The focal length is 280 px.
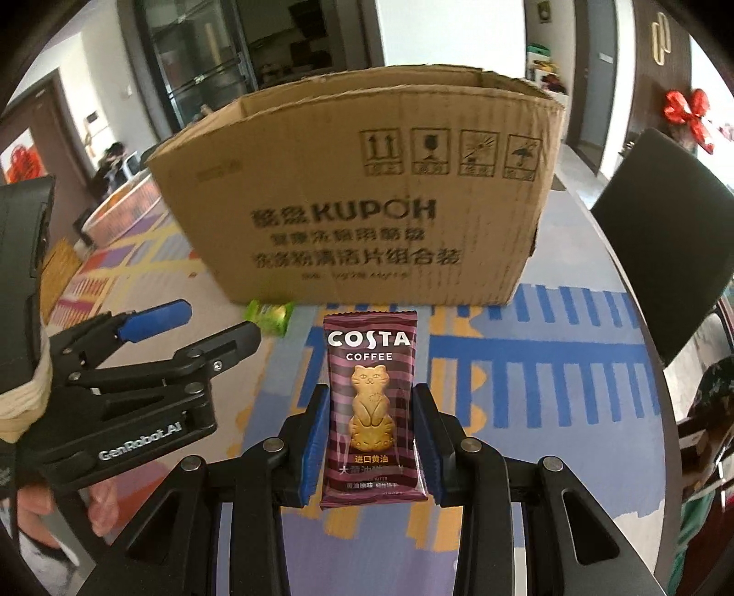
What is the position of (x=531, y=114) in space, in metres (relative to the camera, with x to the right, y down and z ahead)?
(0.066, -0.083, 0.081)

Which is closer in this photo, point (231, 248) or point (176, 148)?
point (176, 148)

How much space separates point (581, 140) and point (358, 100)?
3662 mm

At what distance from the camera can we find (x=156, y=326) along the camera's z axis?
0.15m

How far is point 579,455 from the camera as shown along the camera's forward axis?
123 millimetres

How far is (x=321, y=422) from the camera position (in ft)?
0.32

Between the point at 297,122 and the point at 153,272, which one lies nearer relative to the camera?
the point at 297,122

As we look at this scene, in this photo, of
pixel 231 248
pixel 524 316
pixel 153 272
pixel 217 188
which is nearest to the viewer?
pixel 217 188

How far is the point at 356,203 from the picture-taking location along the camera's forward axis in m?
0.14

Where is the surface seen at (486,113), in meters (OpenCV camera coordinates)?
(0.047, -0.082, 0.086)

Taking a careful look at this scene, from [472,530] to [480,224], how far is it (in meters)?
0.14

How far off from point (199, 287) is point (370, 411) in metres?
0.24

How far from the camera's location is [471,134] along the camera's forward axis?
0.314 feet

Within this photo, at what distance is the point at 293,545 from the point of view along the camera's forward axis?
0.387 ft

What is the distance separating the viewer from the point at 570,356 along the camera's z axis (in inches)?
6.44

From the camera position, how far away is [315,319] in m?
0.21

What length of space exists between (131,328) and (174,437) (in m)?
0.11

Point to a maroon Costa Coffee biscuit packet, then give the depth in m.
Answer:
(370, 413), 0.115 m

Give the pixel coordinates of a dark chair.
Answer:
(665, 239)
